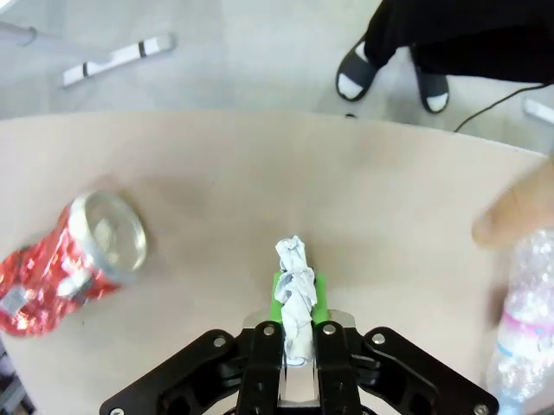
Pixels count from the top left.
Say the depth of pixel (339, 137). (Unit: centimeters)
15.1cm
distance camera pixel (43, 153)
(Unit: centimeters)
15.6cm
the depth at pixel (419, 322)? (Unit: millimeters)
181mm
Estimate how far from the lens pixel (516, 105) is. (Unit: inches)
36.0in
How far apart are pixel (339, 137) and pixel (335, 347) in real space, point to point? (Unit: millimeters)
99mm
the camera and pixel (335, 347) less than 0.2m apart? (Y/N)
Y
